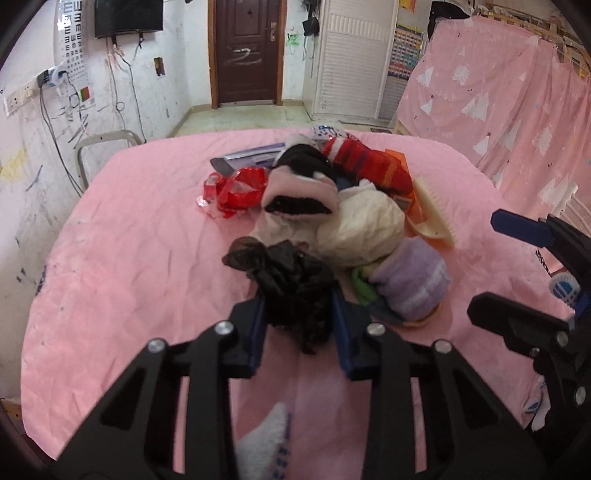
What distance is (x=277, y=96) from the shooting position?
2.500 meters

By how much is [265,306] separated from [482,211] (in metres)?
0.268

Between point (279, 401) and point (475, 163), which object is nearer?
point (279, 401)

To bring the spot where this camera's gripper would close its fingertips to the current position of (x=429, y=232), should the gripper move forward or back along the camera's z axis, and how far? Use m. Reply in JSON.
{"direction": "forward", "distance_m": 0.028}

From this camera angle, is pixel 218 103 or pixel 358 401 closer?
pixel 358 401

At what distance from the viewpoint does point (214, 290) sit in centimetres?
12.7

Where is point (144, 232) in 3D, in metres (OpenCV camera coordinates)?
(-0.123, -0.001, 0.152)

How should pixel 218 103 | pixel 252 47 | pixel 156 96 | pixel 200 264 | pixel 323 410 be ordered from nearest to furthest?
pixel 323 410 → pixel 200 264 → pixel 156 96 → pixel 252 47 → pixel 218 103

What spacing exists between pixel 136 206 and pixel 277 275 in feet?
0.533

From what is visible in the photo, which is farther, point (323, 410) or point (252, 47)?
point (252, 47)

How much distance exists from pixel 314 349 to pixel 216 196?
0.409 ft

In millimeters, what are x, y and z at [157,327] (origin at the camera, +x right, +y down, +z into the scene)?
(-81, 54, 103)

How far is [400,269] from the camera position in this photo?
4.33 inches

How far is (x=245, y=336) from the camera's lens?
2.91 inches

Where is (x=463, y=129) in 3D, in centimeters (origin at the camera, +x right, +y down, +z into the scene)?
(109.9, -69.8, 110.7)

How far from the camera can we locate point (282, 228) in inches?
5.29

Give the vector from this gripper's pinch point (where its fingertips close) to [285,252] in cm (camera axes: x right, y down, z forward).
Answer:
(-0.6, -2.5, -2.0)

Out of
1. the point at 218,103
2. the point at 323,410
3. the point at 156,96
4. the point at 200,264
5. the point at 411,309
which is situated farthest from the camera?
the point at 218,103

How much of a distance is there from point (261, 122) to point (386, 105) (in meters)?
1.430

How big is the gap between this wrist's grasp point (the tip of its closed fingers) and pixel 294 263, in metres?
0.033

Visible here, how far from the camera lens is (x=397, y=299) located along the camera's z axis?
11.0cm

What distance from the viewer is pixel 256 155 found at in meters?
0.208

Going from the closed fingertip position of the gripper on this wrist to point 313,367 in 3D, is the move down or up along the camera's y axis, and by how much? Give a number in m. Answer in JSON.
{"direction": "down", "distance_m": 0.032}

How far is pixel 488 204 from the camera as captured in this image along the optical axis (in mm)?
219

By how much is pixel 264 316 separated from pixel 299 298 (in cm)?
1.8

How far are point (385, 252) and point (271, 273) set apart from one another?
0.201ft

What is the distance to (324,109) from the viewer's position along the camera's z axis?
7.229 ft
